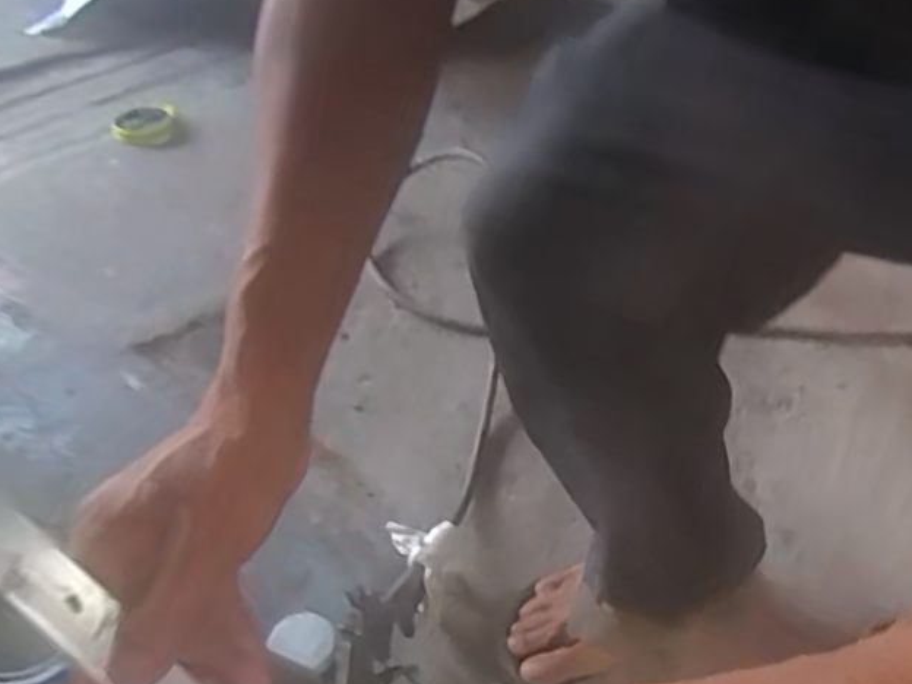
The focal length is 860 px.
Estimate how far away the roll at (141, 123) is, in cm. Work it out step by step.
Edge pixels: (111, 126), (180, 126)
Actual span ≈ 10.9 cm
Span in the image = 180 − 111 = 69 px
Depth = focal length × actual span ÷ span in the image = 860 × 10.9 ÷ 69 = 135.9 cm
